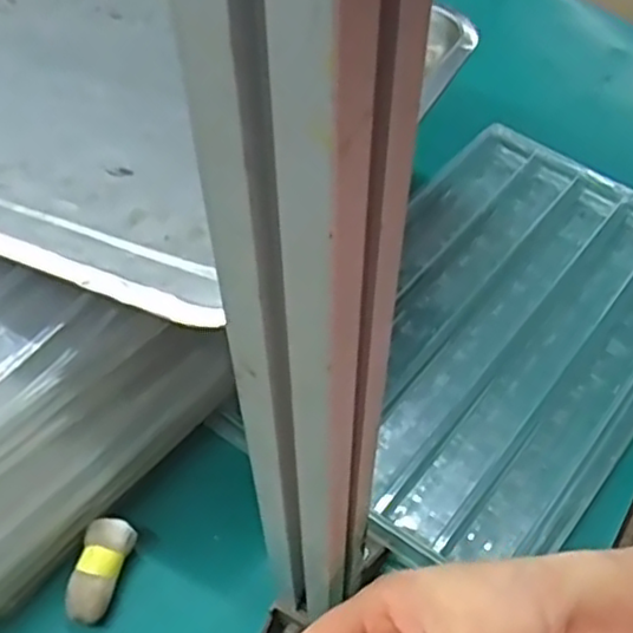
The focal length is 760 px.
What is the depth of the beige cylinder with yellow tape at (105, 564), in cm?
38.1
